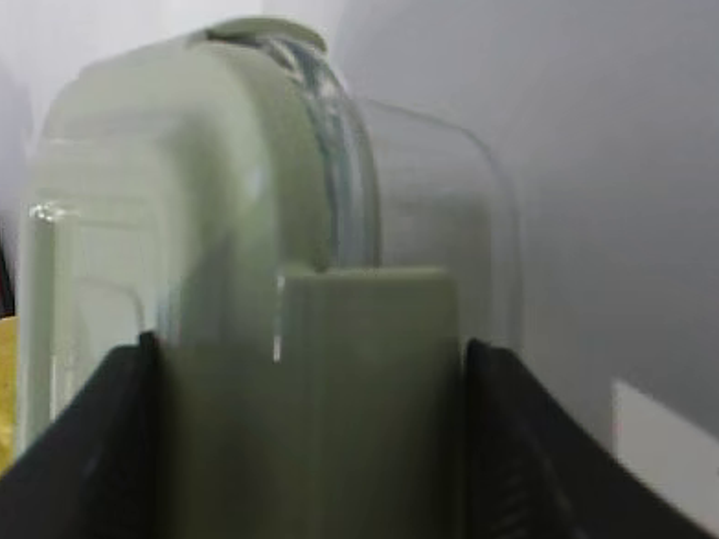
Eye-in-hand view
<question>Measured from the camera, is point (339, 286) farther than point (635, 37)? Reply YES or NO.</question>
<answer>NO</answer>
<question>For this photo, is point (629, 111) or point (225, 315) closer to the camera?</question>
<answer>point (225, 315)</answer>
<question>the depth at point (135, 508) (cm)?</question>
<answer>9.5cm</answer>
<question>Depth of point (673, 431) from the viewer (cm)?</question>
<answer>12.8cm</answer>
